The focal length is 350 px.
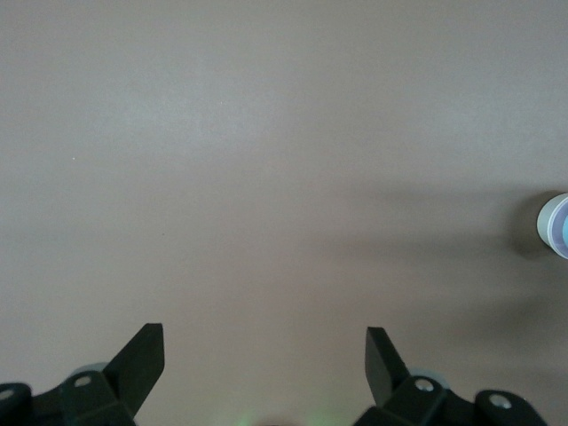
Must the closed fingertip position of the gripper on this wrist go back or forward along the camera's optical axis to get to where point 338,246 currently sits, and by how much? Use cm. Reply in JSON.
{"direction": "forward", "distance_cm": 45.7}

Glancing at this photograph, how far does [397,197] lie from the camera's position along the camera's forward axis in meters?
0.602

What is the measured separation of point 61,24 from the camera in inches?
22.57

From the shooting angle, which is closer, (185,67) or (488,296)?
(185,67)

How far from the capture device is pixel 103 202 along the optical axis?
62.7cm

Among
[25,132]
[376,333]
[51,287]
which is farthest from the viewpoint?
[51,287]

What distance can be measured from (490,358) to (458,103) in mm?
476

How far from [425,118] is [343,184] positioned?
0.575ft

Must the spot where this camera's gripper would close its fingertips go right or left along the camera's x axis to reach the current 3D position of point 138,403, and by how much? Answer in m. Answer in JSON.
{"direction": "left", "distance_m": 0.044}

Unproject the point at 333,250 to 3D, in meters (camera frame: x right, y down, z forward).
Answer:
(0.084, 0.061, 0.624)

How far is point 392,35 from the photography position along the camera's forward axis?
0.554 metres

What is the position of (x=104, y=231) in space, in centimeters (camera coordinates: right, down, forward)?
(-34.0, 2.7, 63.7)

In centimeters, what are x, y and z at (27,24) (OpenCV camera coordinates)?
(-43.7, -32.4, 57.6)

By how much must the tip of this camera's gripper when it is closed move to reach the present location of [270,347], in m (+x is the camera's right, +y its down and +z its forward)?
(-0.022, 0.190, 0.500)

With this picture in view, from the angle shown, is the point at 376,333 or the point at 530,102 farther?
the point at 530,102

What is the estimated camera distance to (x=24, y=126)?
608mm

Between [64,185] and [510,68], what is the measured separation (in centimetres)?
79.7

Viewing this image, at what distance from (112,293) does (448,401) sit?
68.3cm

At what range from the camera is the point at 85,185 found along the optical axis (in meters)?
0.622

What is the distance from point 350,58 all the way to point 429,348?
54.4cm

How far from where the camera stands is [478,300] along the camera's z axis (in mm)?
628

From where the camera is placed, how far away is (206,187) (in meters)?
0.613

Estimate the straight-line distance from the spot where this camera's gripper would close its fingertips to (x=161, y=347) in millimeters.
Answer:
47

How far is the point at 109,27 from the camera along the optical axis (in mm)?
571

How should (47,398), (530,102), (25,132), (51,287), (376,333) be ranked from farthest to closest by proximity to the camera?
(51,287) > (25,132) > (530,102) > (376,333) > (47,398)

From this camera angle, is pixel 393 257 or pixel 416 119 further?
pixel 393 257

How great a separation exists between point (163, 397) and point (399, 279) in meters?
0.528
